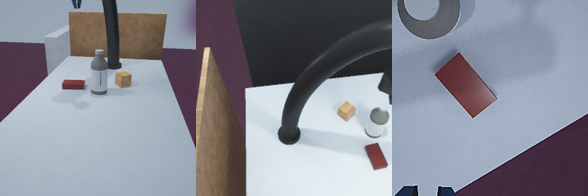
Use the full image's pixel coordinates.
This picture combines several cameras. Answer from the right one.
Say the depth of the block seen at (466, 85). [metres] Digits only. 0.390
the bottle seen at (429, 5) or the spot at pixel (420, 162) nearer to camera bottle seen at (429, 5)
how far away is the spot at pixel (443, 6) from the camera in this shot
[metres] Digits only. 0.249
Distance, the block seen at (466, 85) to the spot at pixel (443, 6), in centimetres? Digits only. 15.7
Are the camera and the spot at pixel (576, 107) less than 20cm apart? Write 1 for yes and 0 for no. 0
